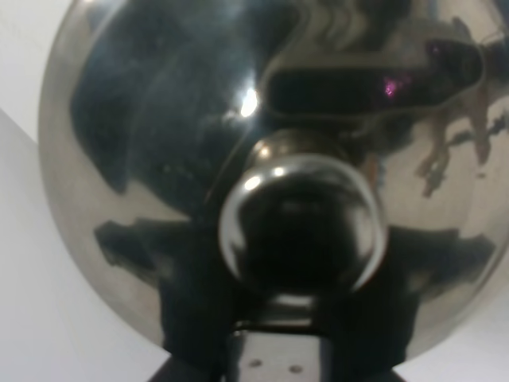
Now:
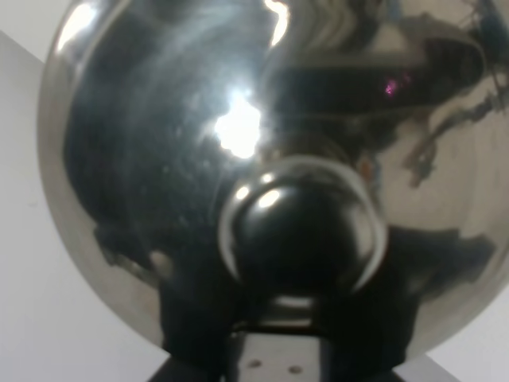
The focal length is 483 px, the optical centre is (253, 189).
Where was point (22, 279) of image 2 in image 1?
out of view
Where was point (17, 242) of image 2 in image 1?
out of view
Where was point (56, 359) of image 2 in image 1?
out of view
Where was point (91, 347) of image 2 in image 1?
out of view
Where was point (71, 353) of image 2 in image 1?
out of view
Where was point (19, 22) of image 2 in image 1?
out of view
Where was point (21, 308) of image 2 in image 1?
out of view
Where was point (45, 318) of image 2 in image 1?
out of view
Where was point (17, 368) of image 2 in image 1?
out of view
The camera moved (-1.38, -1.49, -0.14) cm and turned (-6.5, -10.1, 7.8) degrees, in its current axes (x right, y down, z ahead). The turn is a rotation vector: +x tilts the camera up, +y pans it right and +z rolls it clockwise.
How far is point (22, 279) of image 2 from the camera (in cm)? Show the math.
In image 1: out of view, so can't triangulate
Estimated depth ≈ 33.2 cm
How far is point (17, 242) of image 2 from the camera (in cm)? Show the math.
In image 1: out of view, so can't triangulate
Estimated depth ≈ 34.1 cm
